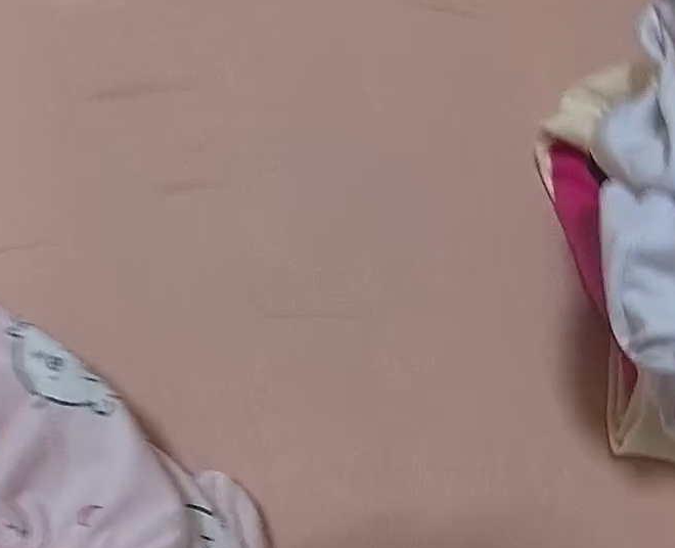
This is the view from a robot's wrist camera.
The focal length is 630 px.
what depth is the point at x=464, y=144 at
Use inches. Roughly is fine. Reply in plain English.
Along the camera's viewing axis, the point at x=464, y=144 is 12 in out.

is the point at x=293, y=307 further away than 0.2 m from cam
yes

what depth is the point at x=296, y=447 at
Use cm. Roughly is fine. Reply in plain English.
From the viewpoint of this photo, the point at x=296, y=447 is 23 cm away.

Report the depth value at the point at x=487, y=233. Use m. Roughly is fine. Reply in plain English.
The point at x=487, y=233 appears at a camera distance of 0.28 m.

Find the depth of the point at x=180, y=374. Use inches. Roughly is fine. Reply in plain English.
In this image, the depth of the point at x=180, y=374 is roughly 9 in.

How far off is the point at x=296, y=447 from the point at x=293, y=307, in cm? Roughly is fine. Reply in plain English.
The Euclidean distance from the point at x=293, y=307 to the point at x=296, y=447 measures 6 cm.

